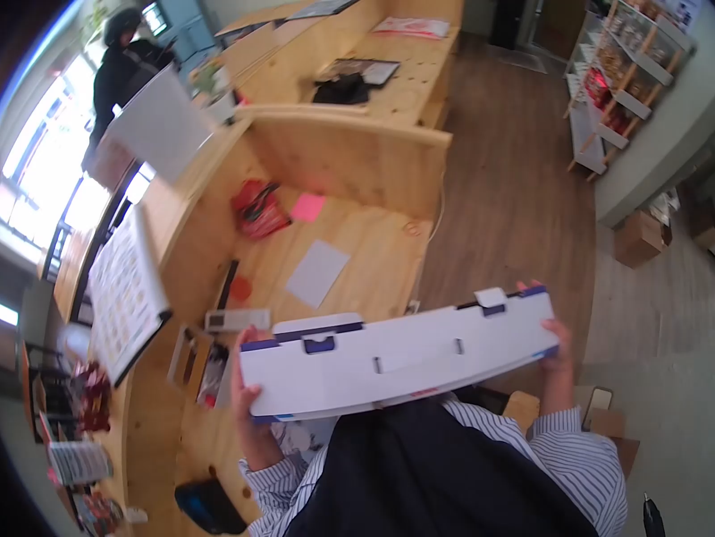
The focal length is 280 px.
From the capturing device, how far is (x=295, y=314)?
0.626 meters

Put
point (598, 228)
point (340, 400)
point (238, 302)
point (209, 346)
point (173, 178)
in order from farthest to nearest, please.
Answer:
point (598, 228) → point (238, 302) → point (209, 346) → point (173, 178) → point (340, 400)

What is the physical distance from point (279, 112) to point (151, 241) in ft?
1.165

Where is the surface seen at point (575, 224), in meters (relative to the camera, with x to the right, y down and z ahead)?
(1.480, -0.328, 1.438)

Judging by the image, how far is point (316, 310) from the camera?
0.624 meters

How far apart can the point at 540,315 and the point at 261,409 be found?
39.5 cm

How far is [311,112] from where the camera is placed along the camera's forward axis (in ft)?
1.543

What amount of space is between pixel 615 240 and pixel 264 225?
2.017 metres

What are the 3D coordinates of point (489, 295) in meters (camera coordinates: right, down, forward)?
(0.173, 0.035, 0.332)

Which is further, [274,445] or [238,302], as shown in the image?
[238,302]

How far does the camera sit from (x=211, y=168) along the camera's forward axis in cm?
47.9

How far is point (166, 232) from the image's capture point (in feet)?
1.392

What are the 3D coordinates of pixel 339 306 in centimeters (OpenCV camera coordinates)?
(-4.2, 8.5, 62.1)

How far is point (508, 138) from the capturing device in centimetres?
170.5

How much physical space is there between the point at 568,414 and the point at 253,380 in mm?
460

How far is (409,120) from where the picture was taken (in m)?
0.863

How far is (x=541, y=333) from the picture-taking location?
314mm

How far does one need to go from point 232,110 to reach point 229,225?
29.1 centimetres

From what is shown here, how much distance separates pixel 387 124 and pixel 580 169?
1.934 meters

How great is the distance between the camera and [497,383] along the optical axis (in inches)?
43.37

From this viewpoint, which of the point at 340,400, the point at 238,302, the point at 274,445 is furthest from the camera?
the point at 238,302

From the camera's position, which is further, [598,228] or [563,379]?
[598,228]
